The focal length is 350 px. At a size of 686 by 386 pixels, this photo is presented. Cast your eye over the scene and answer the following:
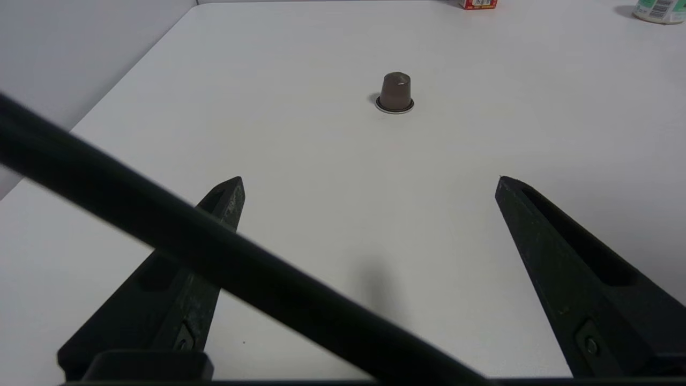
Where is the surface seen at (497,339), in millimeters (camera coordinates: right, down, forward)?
(81, 75, 179)

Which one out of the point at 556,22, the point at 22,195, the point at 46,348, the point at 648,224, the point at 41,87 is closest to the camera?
the point at 46,348

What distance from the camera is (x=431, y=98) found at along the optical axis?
1.145 feet

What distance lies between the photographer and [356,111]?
0.335m

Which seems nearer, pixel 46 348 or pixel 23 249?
pixel 46 348

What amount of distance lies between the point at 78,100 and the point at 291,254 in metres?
0.325

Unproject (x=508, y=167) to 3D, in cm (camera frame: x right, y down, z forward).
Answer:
(13.1, -2.2, 27.1)

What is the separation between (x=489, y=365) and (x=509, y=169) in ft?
0.513

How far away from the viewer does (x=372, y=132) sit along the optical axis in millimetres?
310

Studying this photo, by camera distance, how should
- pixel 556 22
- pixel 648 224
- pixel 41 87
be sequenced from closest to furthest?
pixel 648 224 < pixel 41 87 < pixel 556 22

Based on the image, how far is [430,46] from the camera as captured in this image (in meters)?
0.438

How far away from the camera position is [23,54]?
0.314m

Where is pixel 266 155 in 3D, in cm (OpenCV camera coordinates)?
(-6.4, -3.4, 29.2)

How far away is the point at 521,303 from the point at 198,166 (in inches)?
9.94

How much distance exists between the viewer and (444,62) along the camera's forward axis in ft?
1.328

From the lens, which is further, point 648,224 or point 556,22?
point 556,22

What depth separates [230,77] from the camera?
39.5 centimetres

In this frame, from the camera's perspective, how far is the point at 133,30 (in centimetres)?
44.6

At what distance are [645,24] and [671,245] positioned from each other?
415 millimetres

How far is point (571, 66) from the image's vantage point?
38.8cm

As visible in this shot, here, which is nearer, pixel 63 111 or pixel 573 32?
pixel 63 111

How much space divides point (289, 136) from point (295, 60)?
15.6cm

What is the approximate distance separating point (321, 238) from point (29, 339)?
0.552 feet
